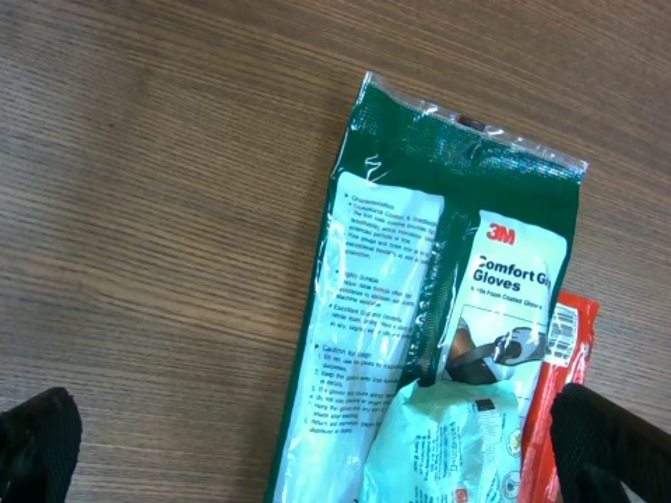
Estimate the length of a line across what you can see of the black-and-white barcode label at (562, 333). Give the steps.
Physical size ≈ 3.2 cm
Endpoints: (557, 365), (567, 306)
Size in the image = √((567 - 557)² + (365 - 306)²) = 60 px
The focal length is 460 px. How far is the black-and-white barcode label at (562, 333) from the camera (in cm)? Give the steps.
Distance = focal length × physical size / size in the image = 460 × 3.2 / 60 = 24.5 cm
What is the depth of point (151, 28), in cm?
19.3
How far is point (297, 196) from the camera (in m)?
0.210
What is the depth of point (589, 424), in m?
0.077
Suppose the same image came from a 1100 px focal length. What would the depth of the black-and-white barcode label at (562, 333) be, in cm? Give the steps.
Distance = focal length × physical size / size in the image = 1100 × 3.2 / 60 = 58.7 cm
